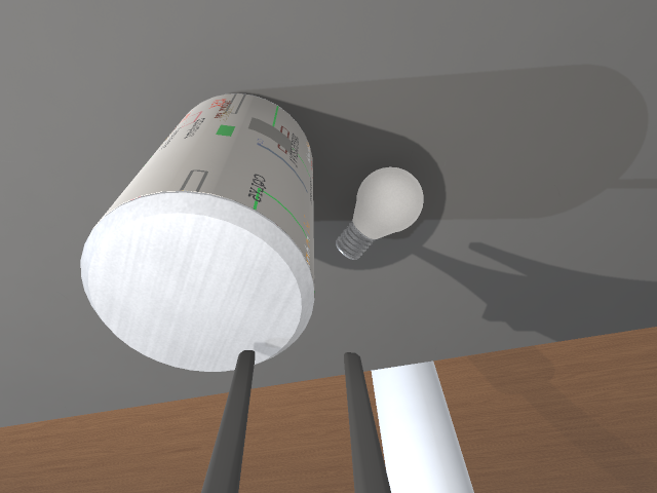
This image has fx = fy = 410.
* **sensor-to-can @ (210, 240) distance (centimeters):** 11.1
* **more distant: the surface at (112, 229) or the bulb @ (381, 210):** bulb @ (381, 210)
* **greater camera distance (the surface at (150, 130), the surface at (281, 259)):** surface at (150, 130)
